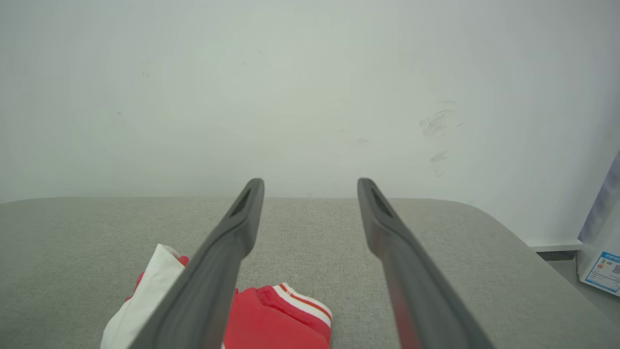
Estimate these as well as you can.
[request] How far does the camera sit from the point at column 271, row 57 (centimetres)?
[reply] 56.5 cm
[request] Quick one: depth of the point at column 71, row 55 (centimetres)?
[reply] 58.0 cm
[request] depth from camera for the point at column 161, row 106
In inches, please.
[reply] 24.4 in
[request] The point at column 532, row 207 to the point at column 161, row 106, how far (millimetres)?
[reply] 1107 mm
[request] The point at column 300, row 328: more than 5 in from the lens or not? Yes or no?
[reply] Yes
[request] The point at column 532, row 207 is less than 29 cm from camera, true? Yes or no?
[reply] No
